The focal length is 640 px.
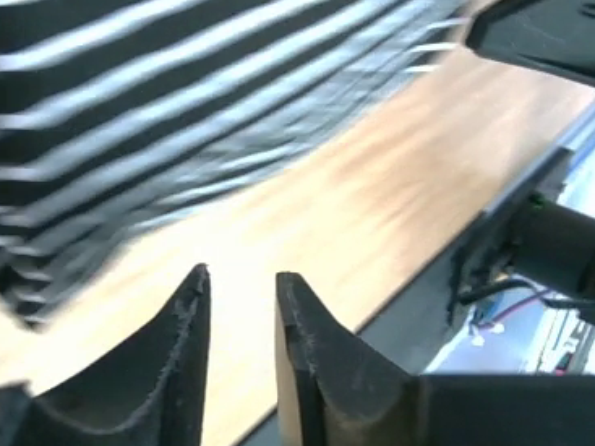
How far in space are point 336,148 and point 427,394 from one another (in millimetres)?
219

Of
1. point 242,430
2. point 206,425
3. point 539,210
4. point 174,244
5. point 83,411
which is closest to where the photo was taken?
point 83,411

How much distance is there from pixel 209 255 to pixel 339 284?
0.108 metres

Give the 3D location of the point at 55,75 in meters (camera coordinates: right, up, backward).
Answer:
(-0.037, 0.023, -0.095)

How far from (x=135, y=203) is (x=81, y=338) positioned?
0.239 feet

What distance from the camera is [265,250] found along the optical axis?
24.1cm

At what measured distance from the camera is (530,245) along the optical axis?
0.478m

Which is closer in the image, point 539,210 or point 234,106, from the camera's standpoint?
point 234,106

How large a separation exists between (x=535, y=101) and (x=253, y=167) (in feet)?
1.127

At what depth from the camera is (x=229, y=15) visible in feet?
0.396

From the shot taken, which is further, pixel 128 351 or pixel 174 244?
pixel 174 244

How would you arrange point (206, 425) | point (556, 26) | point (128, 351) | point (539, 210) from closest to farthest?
1. point (128, 351)
2. point (556, 26)
3. point (206, 425)
4. point (539, 210)

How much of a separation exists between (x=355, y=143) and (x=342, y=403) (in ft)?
0.669

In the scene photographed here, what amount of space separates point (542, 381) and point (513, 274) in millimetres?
491

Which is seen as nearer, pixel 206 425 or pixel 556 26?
pixel 556 26

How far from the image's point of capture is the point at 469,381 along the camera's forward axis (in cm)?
3.6

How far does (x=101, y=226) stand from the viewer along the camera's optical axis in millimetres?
120

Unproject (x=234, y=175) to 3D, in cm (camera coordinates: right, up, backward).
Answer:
(-1.6, 1.2, -15.8)

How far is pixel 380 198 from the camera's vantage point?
307 millimetres

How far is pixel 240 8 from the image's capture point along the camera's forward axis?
123mm

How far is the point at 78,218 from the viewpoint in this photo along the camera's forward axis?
0.113 m

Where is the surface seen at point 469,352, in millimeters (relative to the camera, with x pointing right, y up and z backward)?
(151, -114, -575)

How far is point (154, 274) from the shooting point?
0.641 ft
